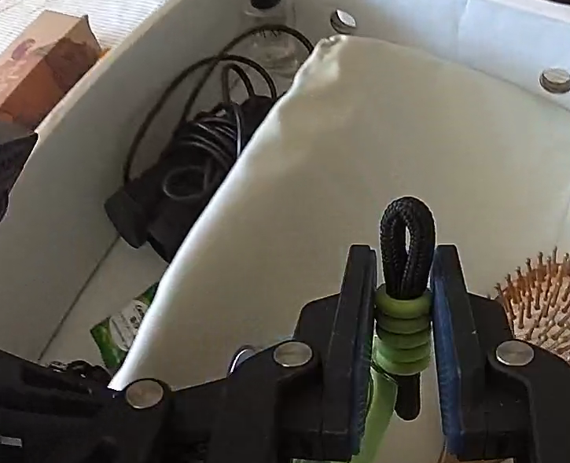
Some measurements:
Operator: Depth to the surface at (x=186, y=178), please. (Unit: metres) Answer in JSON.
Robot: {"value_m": 0.252}
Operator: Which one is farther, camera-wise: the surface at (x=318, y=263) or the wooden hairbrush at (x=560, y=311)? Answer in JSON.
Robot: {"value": "surface at (x=318, y=263)"}
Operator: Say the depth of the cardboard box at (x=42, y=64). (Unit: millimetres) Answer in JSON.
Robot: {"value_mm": 378}
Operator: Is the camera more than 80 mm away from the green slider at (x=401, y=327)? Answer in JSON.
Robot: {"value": true}
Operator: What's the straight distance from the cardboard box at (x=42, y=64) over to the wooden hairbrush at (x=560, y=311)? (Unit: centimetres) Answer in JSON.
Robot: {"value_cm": 42.9}
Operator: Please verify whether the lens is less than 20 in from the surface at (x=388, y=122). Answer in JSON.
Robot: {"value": true}
